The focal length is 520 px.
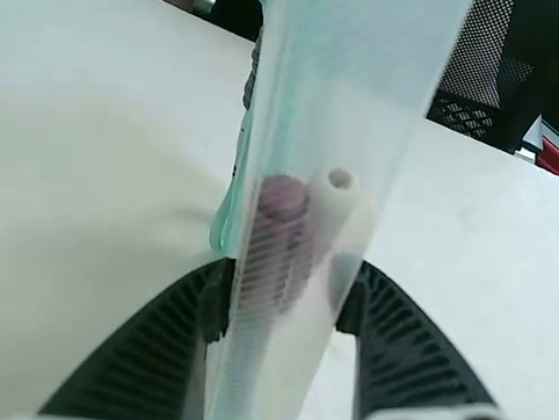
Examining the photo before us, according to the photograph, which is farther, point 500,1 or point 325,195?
point 500,1

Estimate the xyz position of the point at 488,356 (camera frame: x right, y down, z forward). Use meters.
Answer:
(0.110, 0.077, 0.274)

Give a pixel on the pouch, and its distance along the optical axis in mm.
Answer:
(376, 21), 85 mm

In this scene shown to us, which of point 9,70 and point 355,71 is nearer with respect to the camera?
point 355,71

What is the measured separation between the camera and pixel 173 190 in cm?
30.2

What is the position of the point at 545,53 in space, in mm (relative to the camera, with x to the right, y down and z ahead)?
(294, -172, 561)

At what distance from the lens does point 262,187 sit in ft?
0.35

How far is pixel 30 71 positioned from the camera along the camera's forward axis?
0.35m

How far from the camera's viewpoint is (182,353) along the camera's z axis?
10.0cm

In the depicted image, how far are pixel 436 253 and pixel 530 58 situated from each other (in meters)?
0.37

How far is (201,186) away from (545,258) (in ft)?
0.77

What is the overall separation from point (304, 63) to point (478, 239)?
11.37 inches

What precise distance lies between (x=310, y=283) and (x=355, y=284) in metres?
0.01

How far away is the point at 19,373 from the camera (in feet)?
0.68

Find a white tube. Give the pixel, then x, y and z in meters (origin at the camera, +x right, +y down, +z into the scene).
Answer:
(332, 205), at (0.011, -0.001, 0.107)

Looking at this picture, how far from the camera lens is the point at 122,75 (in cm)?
37.2

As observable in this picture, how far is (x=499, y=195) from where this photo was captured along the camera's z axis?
0.39 m

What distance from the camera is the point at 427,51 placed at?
0.290 feet

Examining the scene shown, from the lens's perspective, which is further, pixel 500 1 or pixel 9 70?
pixel 500 1
